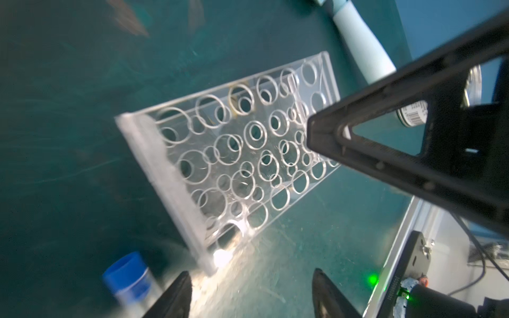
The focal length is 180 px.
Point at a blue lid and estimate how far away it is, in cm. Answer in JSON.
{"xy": [124, 273], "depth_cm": 8.9}
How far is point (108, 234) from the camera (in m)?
0.09
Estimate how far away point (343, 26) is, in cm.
17.6
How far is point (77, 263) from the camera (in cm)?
8.6
